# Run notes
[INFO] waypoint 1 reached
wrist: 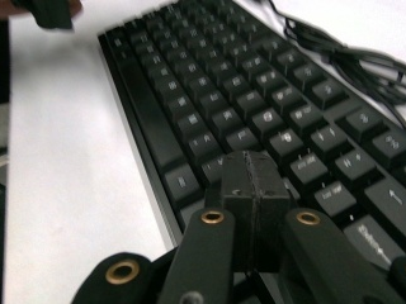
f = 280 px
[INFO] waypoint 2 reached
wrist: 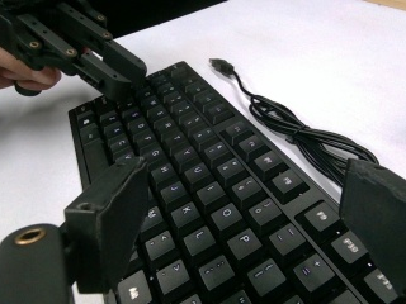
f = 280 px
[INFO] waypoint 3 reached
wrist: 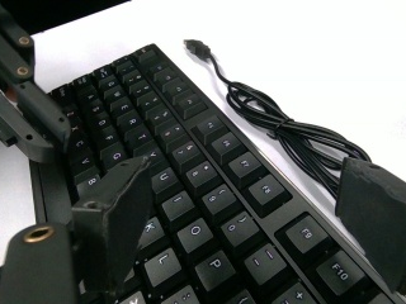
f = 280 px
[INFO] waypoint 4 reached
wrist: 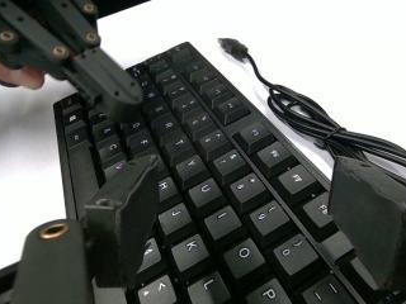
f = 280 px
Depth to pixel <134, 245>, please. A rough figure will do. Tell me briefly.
Estimated at 8 cm.
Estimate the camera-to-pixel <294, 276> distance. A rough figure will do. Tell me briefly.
Looks like 11 cm.
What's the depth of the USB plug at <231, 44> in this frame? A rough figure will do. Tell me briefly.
Depth: 25 cm.
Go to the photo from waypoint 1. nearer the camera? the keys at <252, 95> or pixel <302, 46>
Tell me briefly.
The keys at <252, 95> is closer to the camera.
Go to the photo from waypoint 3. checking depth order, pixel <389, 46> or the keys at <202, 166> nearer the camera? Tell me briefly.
The keys at <202, 166> is closer to the camera.
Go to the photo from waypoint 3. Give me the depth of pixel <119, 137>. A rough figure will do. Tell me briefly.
It's 19 cm away.
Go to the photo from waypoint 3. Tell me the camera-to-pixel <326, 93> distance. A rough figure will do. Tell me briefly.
That's 20 cm.
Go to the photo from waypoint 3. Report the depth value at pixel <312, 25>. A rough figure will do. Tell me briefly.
About 27 cm.
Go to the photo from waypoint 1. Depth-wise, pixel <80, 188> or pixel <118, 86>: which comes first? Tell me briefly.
Pixel <80, 188> is in front.
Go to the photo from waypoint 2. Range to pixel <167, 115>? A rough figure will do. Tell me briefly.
I'd estimate 23 cm.
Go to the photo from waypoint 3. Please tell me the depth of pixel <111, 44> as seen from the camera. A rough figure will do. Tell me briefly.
About 32 cm from the camera.
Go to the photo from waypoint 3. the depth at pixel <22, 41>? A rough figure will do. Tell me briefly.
It's roughly 17 cm from the lens.
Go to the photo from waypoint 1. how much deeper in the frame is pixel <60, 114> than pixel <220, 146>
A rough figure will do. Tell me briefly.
by 7 cm
